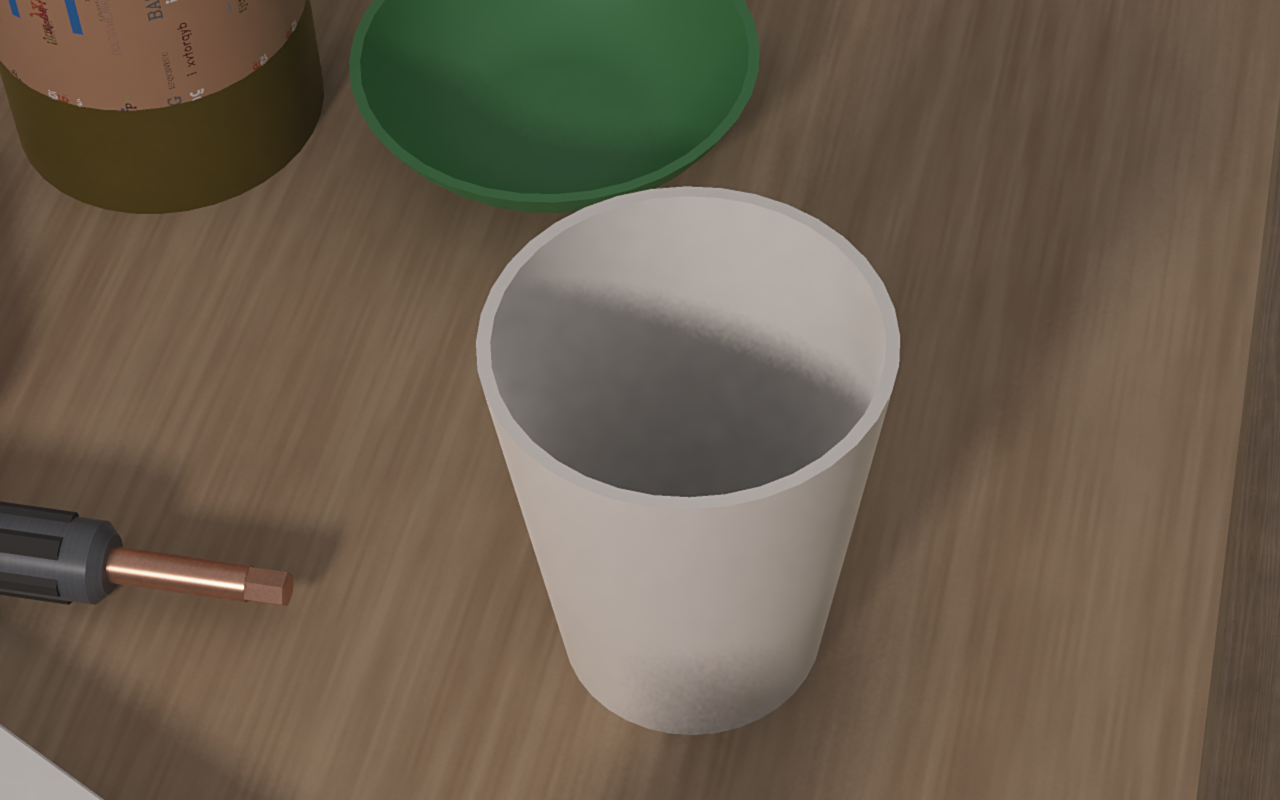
[request] closest to cam between the bowl @ (552, 92) and the cup @ (689, 403)?
[reply] the cup
[request] Quick one: depth of the spot at (227, 627)? Use cm.
[reply] 62.8 cm
[request] Please report the distance between the lens and the spot at (1062, 459). Use cm.
[reply] 65.5 cm
[request] How far does the spot at (726, 543) lie from the point of view of this shot? Use cm.
[reply] 52.9 cm
[request] distance from camera to the spot at (1117, 249)? Use cm.
[reply] 70.0 cm
[request] So is the spot at (586, 120) further from the camera than 170 cm, would you say? Answer yes or no.
[reply] no
[request] How much distance separates the camera from the spot at (586, 43)? Use cm.
[reply] 75.0 cm
[request] How far back from the lens is the spot at (82, 11)? Use cm.
[reply] 65.9 cm
